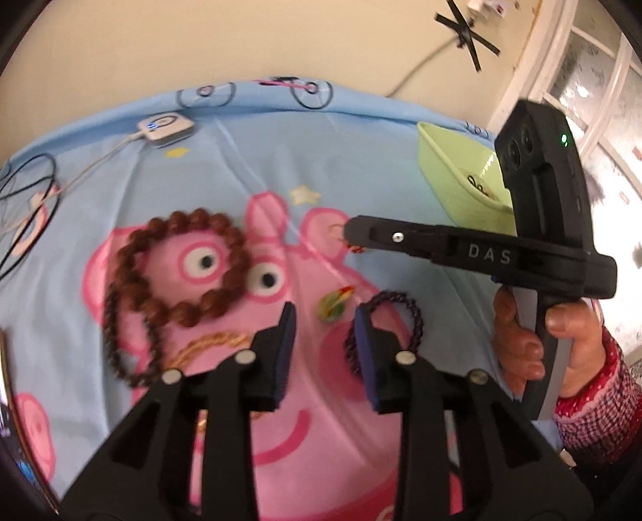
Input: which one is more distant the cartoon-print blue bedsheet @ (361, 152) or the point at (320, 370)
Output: The cartoon-print blue bedsheet @ (361, 152).
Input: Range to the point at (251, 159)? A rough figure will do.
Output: 23 centimeters.
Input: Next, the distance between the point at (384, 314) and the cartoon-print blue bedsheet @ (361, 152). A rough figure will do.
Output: 21 centimeters.
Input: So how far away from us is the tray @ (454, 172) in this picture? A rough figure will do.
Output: 20 centimeters.
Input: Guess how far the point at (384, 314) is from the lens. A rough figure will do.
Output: 16 centimeters.
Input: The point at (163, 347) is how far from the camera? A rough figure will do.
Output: 11 centimeters.
